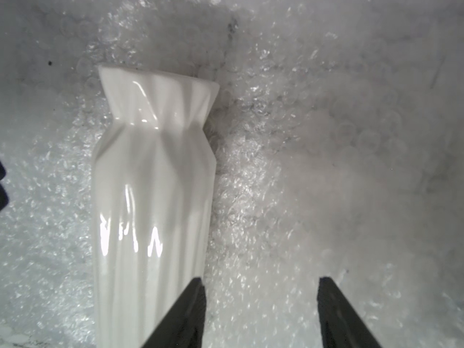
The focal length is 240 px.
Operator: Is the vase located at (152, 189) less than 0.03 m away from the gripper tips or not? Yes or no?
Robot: no
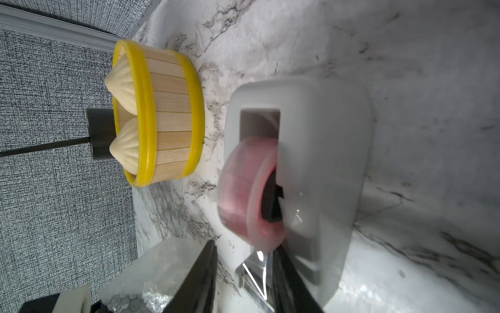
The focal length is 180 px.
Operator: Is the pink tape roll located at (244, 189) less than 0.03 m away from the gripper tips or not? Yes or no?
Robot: no
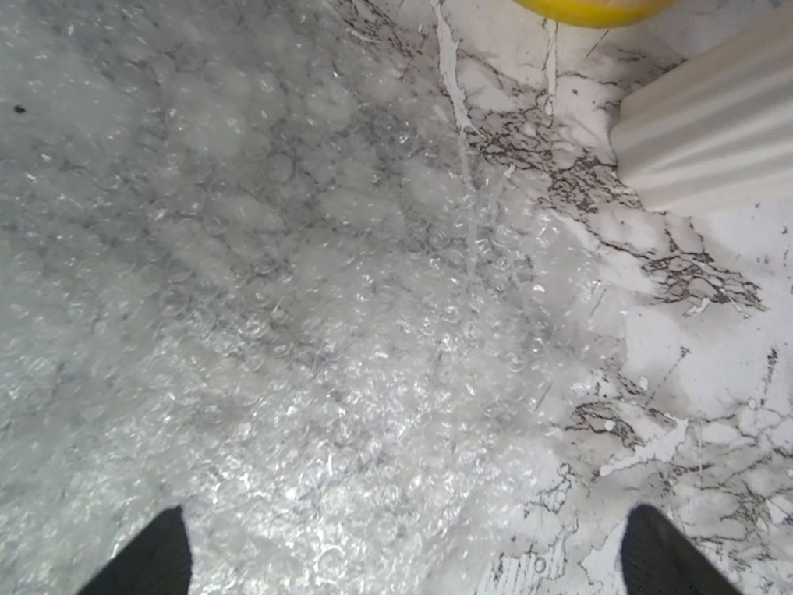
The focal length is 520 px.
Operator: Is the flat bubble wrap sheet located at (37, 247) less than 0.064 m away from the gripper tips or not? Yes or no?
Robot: no
